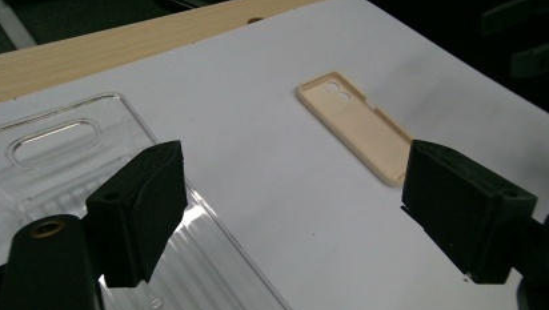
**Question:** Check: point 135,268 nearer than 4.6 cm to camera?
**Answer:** No

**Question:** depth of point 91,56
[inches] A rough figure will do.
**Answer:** Approximately 14 in.

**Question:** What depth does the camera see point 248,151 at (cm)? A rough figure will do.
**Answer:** Close to 30 cm.

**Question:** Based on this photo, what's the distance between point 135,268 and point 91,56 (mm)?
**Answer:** My estimate is 374 mm.

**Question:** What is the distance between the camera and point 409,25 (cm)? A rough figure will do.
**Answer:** The camera is 61 cm from point 409,25.

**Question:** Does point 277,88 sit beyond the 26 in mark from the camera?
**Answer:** No

